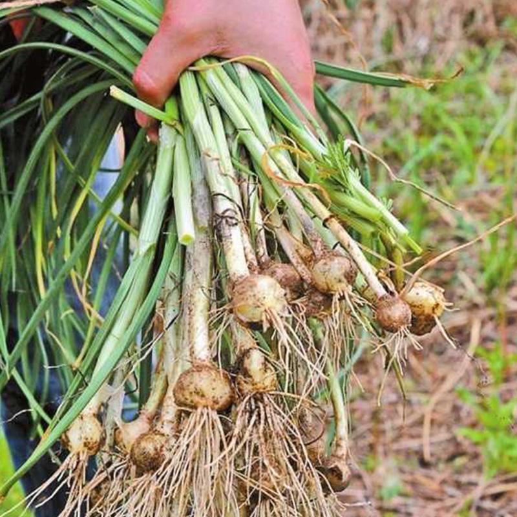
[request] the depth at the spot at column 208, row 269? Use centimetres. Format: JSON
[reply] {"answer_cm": 76.8}
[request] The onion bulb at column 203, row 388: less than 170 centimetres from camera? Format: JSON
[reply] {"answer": true}
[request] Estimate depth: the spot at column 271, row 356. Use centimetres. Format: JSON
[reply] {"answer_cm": 75.1}
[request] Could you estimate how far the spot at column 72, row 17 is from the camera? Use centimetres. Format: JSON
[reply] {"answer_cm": 84.4}
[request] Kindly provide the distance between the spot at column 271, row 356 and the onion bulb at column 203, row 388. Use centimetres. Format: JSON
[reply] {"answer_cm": 4.1}
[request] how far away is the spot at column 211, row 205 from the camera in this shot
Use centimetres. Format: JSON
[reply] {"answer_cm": 78.0}
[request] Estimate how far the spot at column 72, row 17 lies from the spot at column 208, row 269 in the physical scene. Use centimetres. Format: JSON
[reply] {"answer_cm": 15.6}
